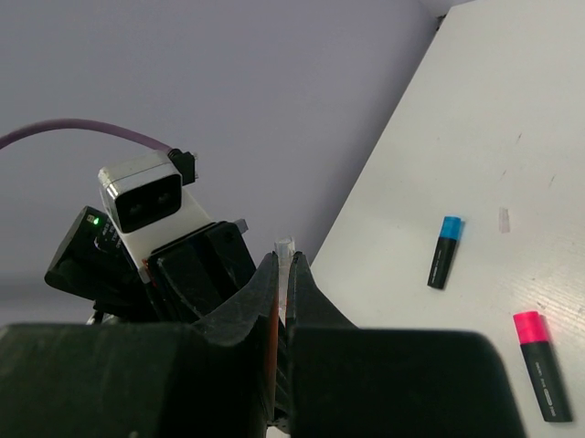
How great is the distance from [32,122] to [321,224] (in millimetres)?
556

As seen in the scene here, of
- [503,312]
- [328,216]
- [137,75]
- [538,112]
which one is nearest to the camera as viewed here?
[503,312]

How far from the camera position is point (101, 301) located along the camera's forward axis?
28.3cm

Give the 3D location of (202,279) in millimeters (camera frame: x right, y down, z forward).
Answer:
(-61, 40, 223)

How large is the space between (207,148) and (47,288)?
1.212ft

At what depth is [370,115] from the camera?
78.6cm

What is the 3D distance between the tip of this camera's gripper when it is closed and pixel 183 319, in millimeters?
111

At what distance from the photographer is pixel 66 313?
2.077 ft

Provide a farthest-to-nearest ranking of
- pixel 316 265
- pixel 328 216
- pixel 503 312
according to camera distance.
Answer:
pixel 328 216 → pixel 316 265 → pixel 503 312

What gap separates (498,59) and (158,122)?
0.578m

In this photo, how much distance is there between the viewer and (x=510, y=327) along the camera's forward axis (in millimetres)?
408

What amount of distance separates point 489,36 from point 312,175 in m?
0.407

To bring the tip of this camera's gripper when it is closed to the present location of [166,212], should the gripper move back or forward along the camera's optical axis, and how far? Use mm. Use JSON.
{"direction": "forward", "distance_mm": 85}

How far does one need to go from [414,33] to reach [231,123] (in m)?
0.450

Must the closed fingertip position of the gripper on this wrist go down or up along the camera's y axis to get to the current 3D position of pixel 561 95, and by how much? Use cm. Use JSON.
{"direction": "up", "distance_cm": 17.8}

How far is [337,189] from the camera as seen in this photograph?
803 mm

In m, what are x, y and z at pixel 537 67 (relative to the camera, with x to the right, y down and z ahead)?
(0.341, -0.215, 0.509)

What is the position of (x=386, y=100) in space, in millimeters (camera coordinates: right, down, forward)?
(189, -256, 792)

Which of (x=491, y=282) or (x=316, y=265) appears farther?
(x=316, y=265)

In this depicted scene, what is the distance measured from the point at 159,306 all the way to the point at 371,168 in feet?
1.903

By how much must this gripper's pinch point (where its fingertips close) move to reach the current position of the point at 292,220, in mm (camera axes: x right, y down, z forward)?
(-13, -10, 632)

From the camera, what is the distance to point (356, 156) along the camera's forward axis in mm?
799

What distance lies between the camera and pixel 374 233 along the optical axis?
65.7 centimetres

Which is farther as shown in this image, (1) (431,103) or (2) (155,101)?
(1) (431,103)

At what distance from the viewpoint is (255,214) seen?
74.5cm

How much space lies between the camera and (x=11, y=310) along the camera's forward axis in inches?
23.49

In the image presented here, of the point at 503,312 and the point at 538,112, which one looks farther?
the point at 538,112
